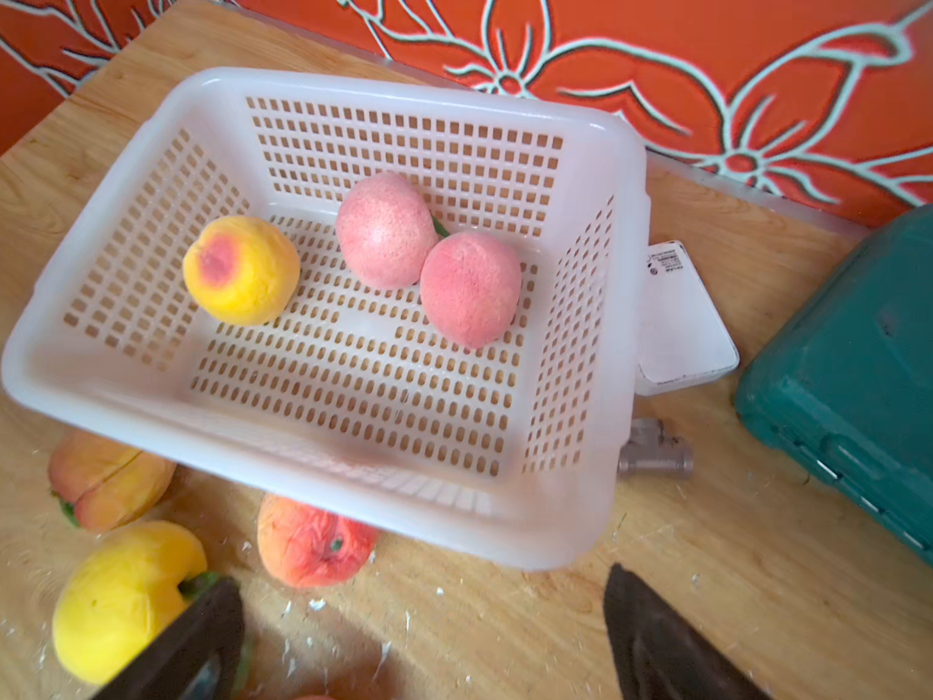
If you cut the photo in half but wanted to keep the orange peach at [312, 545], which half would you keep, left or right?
left
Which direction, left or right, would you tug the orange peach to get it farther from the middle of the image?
left
